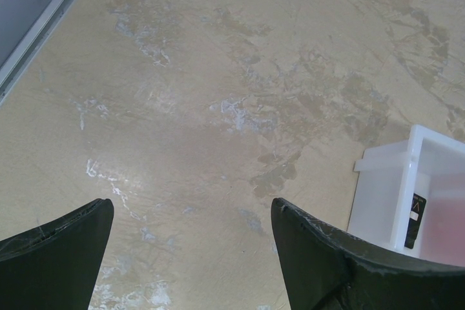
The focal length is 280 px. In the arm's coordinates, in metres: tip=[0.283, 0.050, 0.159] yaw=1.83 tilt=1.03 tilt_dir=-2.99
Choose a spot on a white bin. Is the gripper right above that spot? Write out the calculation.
White bin: at (416, 155)
Going straight down, the gripper lands at: (172, 207)
Gap right in the picture ≈ 0.221 m
Gap up in the picture ≈ 0.047 m
Picture right, in the arm's axes = (cos(yaw), sin(yaw)) = (cos(1.83), sin(1.83)) = (-0.256, 0.967)
Picture up, in the arm's axes = (-sin(yaw), cos(yaw)) = (-0.967, -0.256)
Move = gap right × picture right + gap up × picture up = 0.221 × (-0.256, 0.967) + 0.047 × (-0.967, -0.256) = (-0.102, 0.202) m
Goal = tip + move = (0.283, 0.050) + (-0.102, 0.202) = (0.181, 0.252) m
Length of the move = √((-0.102)² + 0.202²) = 0.226 m
Lined up (within 0.02 m)? 0.226 ≥ 0.02, so no
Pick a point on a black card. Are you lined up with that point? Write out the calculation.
Black card: at (413, 234)
Going straight down, the gripper lands at: (172, 207)
Gap right in the picture ≈ 0.287 m
Gap up in the picture ≈ -0.031 m
Picture right, in the arm's axes = (cos(yaw), sin(yaw)) = (cos(1.83), sin(1.83)) = (-0.256, 0.967)
Picture up, in the arm's axes = (-sin(yaw), cos(yaw)) = (-0.967, -0.256)
Move = gap right × picture right + gap up × picture up = 0.287 × (-0.256, 0.967) + (-0.031) × (-0.967, -0.256) = (-0.043, 0.285) m
Goal = tip + move = (0.283, 0.050) + (-0.043, 0.285) = (0.240, 0.335) m
Length of the move = √((-0.043)² + 0.285²) = 0.288 m
Lined up (within 0.02 m)? 0.288 ≥ 0.02, so no
